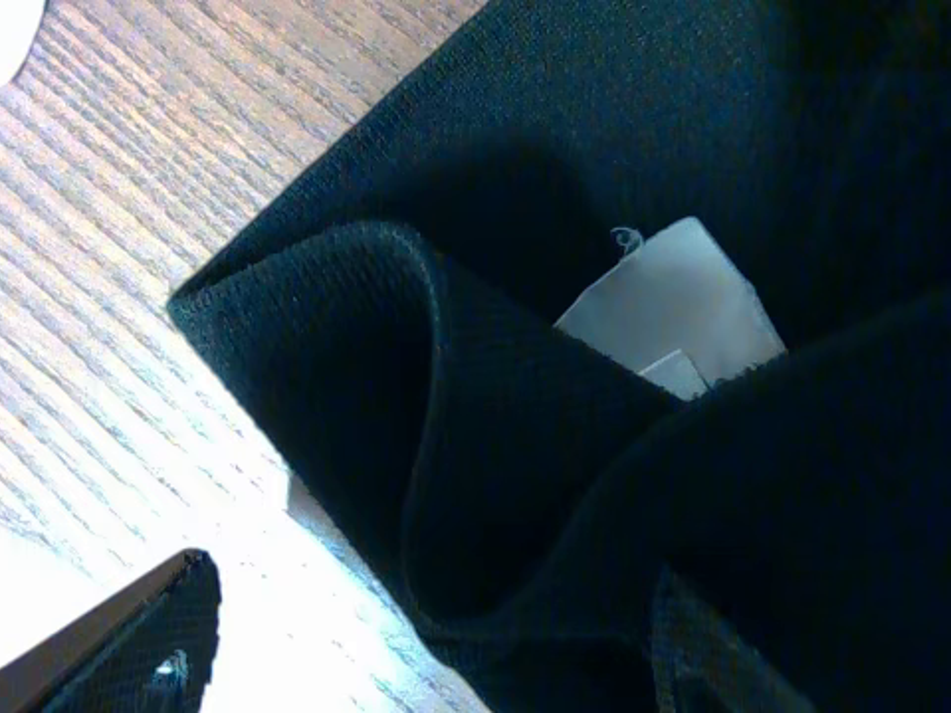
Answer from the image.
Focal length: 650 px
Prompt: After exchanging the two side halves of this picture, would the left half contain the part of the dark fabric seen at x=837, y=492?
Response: yes

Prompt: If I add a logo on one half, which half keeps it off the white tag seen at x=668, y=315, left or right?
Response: left

